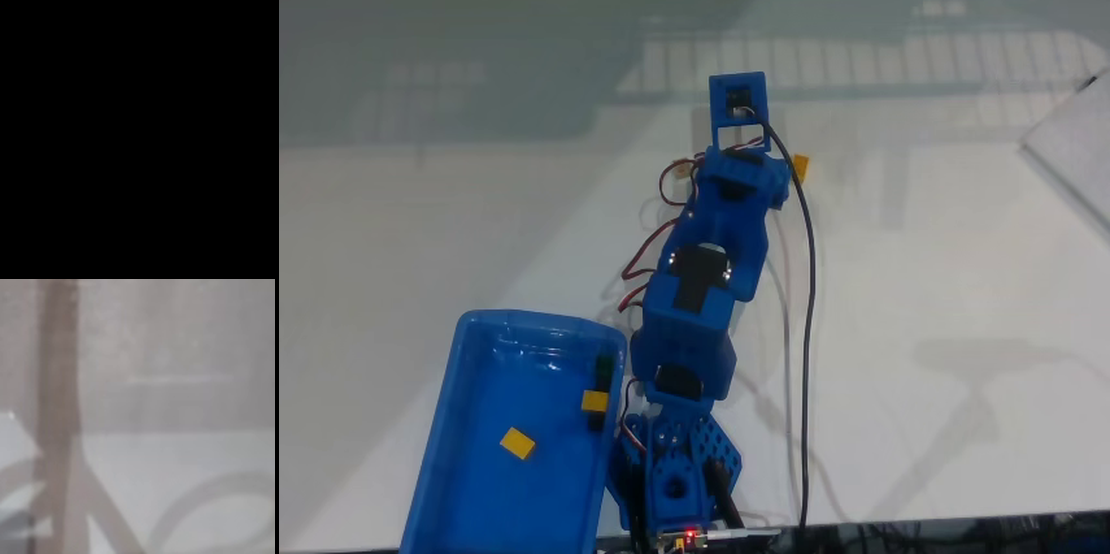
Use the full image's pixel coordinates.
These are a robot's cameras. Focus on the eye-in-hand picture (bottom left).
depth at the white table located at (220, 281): 11 centimetres
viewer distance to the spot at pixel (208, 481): 10 centimetres
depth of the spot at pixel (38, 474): 10 centimetres
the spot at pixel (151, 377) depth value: 10 centimetres
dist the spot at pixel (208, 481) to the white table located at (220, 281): 4 centimetres
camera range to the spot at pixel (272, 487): 11 centimetres
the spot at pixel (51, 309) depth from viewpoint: 10 centimetres
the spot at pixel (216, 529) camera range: 11 centimetres
